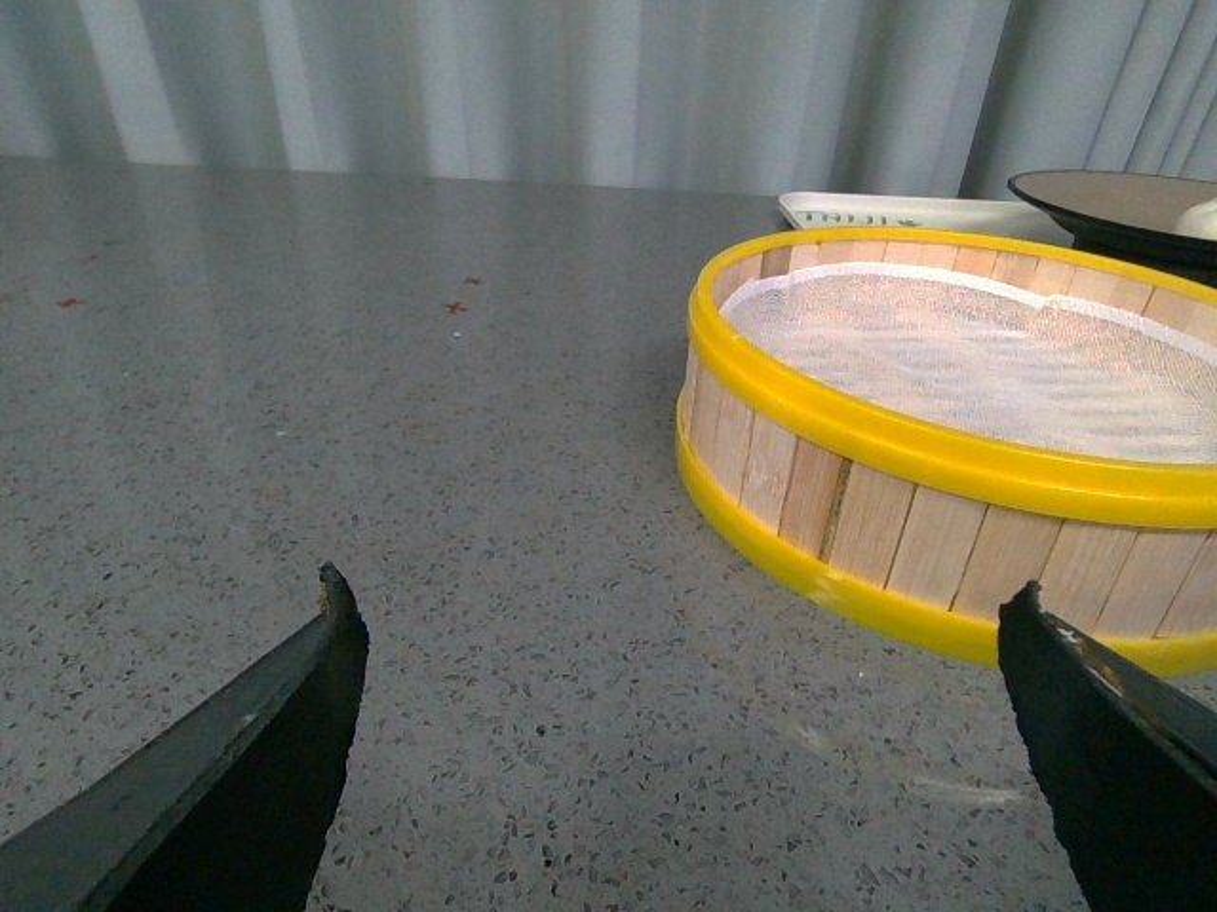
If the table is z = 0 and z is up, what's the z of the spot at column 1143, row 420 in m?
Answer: 0.029 m.
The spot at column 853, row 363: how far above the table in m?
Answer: 0.029 m.
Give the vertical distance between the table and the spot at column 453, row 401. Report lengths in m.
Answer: 0.000 m.
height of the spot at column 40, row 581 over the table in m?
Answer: 0.000 m.
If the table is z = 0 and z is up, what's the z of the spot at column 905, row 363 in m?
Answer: 0.029 m.
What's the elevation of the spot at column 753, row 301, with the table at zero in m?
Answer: 0.044 m.
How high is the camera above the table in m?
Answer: 0.153 m.
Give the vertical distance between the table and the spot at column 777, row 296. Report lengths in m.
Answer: 0.042 m.
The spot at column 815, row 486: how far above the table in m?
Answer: 0.038 m.
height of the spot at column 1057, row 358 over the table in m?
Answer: 0.029 m.
